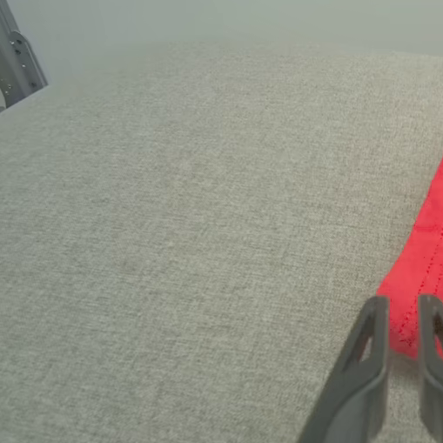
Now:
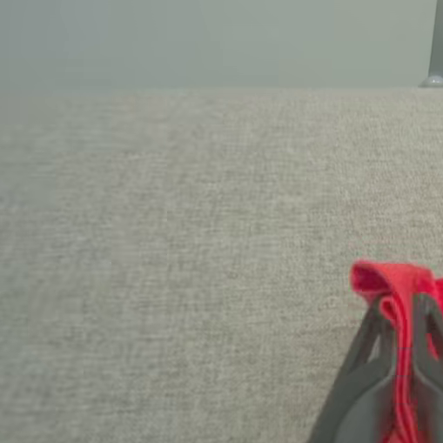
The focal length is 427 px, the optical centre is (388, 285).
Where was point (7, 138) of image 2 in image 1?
[350, 54]
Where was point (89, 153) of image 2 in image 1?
[397, 65]
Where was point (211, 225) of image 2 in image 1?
out of view
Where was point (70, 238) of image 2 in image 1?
[404, 89]
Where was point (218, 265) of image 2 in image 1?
out of view
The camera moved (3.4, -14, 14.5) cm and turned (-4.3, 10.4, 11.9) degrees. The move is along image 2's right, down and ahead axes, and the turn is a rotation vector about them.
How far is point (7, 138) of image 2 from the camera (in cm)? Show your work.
Same point in image 1: (350, 54)
Lens distortion: too large to triangulate
Estimated depth ~ 18.4 cm
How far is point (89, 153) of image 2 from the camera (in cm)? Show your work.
Same point in image 1: (397, 65)
Lens distortion: too large to triangulate
Estimated depth ~ 17.7 cm
